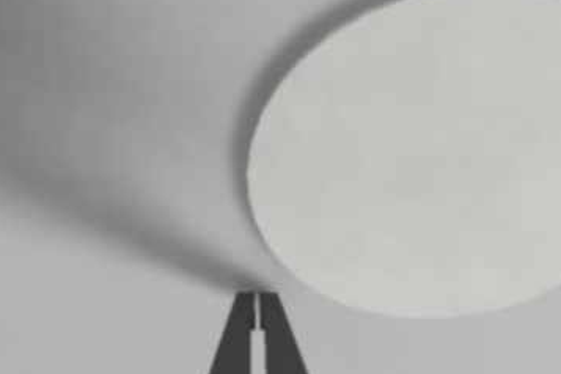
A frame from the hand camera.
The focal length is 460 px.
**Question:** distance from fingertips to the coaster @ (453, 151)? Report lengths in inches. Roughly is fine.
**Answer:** Roughly 3 in.

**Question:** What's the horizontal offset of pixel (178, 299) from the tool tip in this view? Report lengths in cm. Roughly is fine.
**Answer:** 3 cm left.

